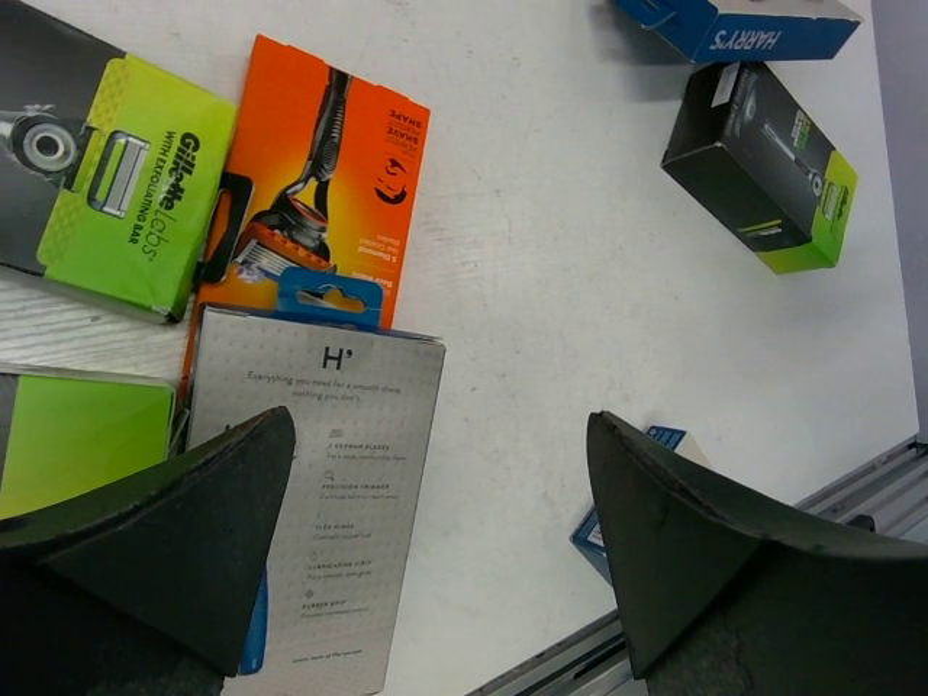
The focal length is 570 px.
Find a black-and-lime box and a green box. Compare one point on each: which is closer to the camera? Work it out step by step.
Black-and-lime box: at (113, 145), depth ≈ 22.4 cm
Green box: at (79, 431), depth ≈ 18.1 cm
Compare the depths: 18.1 < 22.4
Closer: green box
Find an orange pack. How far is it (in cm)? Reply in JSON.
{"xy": [324, 166], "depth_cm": 29.8}
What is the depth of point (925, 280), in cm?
67.6
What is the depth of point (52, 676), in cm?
6.6
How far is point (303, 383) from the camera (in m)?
0.254
